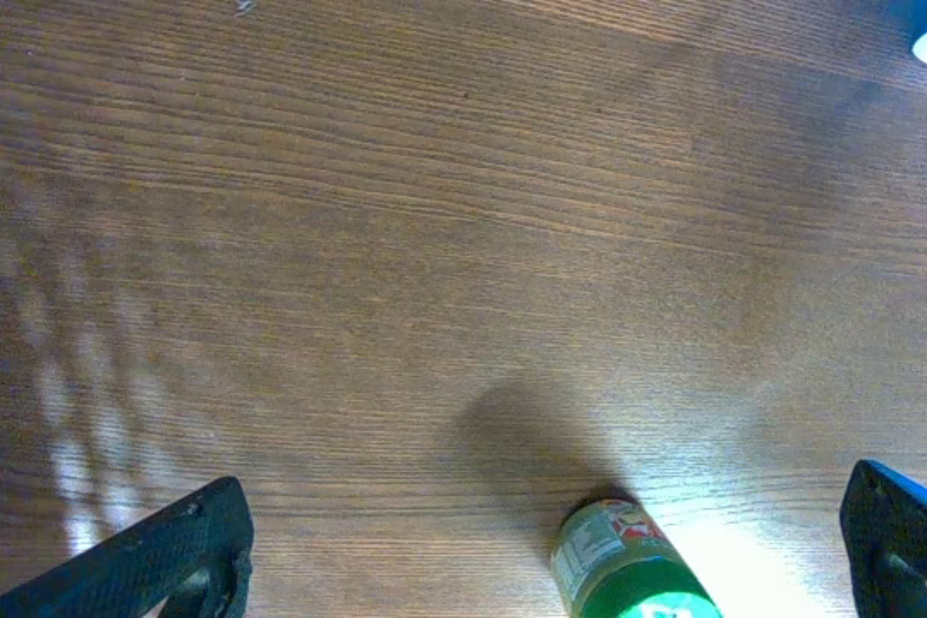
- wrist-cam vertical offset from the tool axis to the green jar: 15.3 cm down
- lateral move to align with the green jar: 4.4 cm right
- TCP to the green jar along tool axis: 10.6 cm
